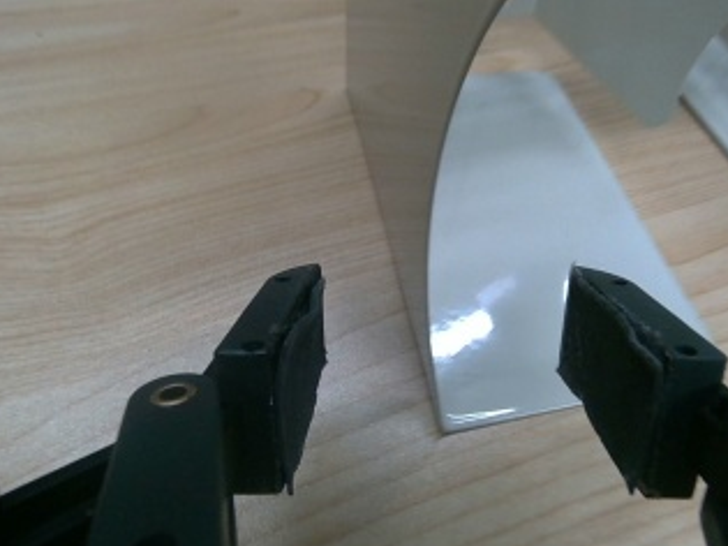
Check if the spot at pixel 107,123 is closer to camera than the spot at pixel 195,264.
No.
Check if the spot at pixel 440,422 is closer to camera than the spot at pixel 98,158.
Yes.
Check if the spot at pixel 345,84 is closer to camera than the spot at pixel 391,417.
No.
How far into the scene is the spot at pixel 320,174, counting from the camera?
Approx. 16.9 centimetres.
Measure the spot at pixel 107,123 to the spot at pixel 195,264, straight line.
Approx. 7.0 centimetres.
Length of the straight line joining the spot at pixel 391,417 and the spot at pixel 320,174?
Approx. 8.5 centimetres.
